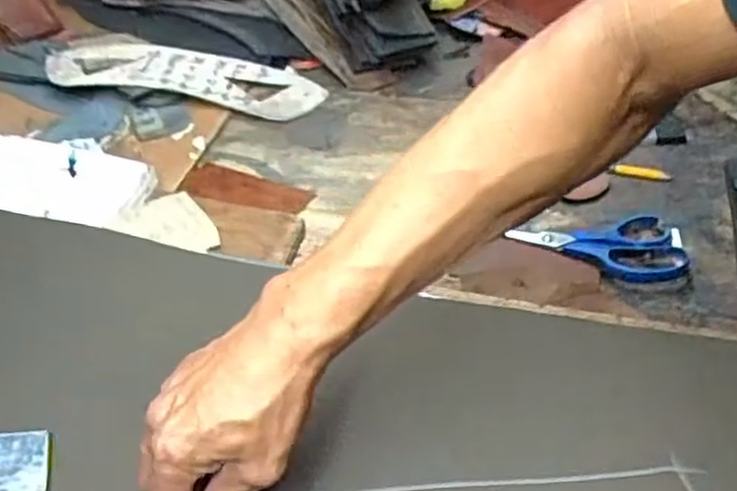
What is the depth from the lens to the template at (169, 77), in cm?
71.6
